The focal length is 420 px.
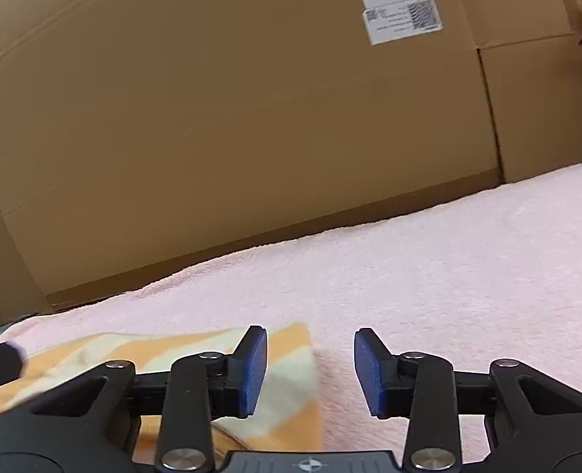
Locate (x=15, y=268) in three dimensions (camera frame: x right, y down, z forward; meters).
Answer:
(-0.435, 0.051, 0.570)

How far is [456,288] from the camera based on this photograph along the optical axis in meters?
0.271

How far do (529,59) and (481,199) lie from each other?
177 mm

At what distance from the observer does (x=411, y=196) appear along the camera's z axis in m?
0.469

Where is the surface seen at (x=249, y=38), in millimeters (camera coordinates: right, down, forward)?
(-46, -208, 414)

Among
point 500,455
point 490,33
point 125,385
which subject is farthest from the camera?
point 490,33

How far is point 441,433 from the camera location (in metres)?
0.062

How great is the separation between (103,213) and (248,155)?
0.204 meters

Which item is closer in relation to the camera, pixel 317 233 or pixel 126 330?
pixel 126 330

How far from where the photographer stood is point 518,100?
16.24 inches

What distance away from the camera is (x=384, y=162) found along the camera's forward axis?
45.4 cm

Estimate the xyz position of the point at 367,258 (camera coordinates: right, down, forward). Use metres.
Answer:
(0.067, 0.019, 0.371)

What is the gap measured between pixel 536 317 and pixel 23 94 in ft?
1.951

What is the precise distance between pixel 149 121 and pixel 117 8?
144mm

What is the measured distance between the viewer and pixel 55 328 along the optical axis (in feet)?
1.599

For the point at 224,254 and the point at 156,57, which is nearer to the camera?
the point at 156,57

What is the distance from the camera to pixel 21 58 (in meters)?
0.439

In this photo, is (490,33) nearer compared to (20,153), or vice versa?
(490,33)

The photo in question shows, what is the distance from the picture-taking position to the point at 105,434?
63 mm

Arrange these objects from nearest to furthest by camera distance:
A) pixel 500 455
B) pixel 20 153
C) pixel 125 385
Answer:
pixel 500 455 < pixel 125 385 < pixel 20 153

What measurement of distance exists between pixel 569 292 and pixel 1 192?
65.7cm

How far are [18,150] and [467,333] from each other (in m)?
0.562

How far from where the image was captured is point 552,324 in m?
0.196
